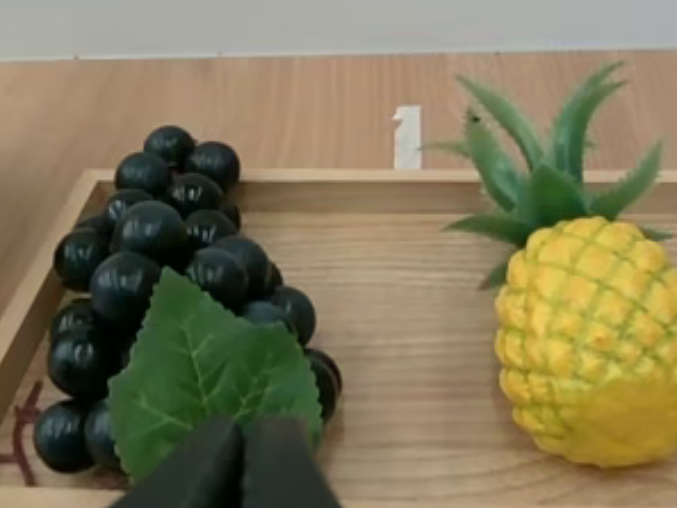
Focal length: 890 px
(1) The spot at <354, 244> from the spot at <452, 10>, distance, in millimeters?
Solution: 185mm.
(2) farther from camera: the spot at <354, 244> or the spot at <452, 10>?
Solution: The spot at <452, 10>.
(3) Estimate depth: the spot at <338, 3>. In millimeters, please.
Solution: 461mm.
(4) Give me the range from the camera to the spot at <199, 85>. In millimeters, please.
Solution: 460mm.
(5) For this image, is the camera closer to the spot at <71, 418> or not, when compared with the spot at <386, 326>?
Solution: Yes.
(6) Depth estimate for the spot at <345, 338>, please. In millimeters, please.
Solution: 295mm.
